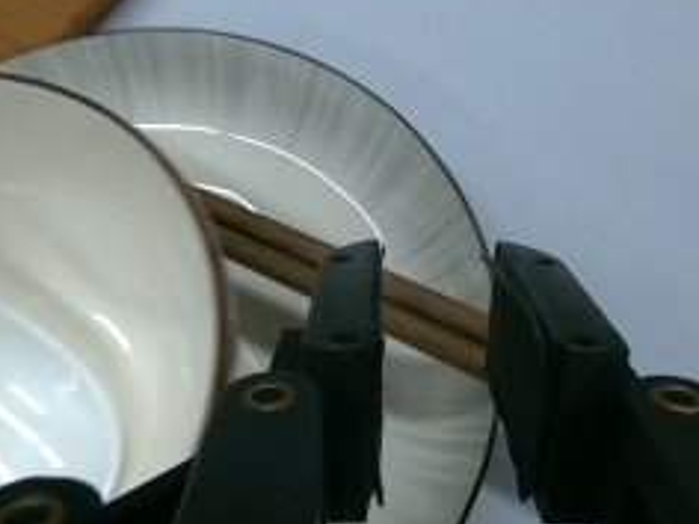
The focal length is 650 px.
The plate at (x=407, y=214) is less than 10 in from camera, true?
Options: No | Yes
Yes
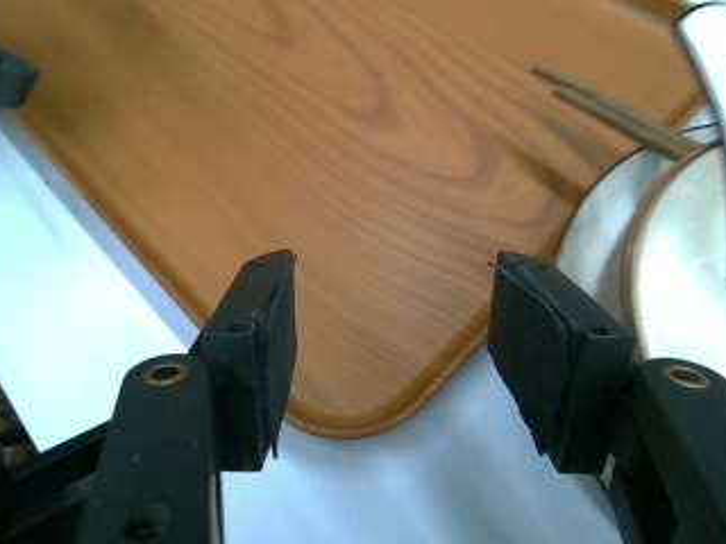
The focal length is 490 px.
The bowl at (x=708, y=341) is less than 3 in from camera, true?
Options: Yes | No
No
